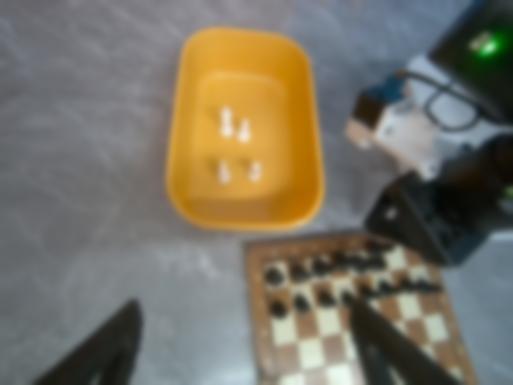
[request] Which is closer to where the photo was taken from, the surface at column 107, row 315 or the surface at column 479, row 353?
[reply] surface at column 107, row 315
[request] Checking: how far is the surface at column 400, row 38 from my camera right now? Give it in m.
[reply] 0.425
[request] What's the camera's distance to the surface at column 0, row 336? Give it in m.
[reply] 0.207
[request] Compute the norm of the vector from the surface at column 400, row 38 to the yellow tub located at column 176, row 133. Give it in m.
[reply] 0.469
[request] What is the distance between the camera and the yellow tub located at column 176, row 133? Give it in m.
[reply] 0.227
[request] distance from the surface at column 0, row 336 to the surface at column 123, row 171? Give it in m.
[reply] 0.192
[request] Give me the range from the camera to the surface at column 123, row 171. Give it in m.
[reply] 0.270
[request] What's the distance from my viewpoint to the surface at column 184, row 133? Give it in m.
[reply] 0.262
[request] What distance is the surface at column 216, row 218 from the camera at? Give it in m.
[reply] 0.269
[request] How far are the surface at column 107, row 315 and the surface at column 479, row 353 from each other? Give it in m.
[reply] 0.435
